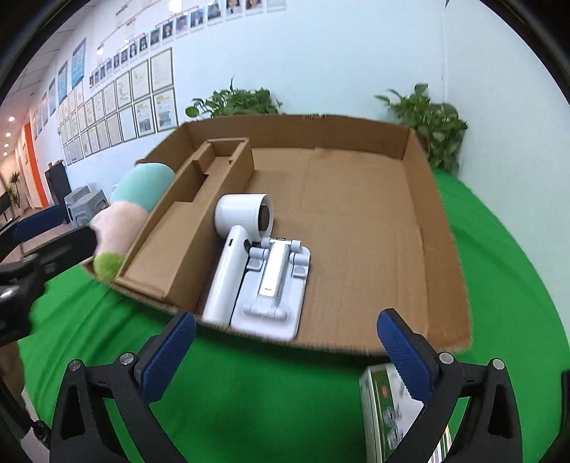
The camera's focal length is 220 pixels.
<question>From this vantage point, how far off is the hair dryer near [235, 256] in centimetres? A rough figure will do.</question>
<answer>22</answer>
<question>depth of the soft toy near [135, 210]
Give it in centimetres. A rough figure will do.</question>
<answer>22</answer>
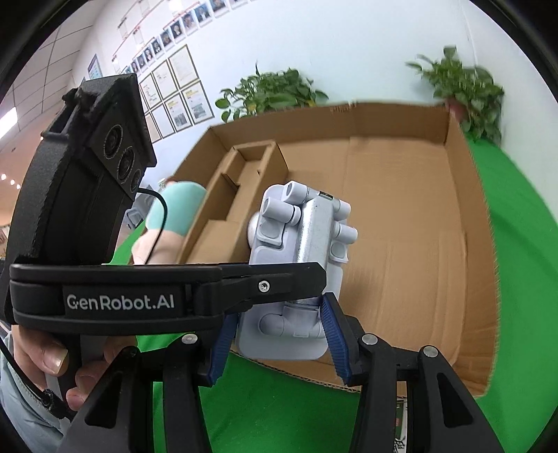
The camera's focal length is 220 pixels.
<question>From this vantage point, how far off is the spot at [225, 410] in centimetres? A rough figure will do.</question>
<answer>18</answer>
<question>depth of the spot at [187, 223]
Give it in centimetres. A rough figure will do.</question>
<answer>26</answer>
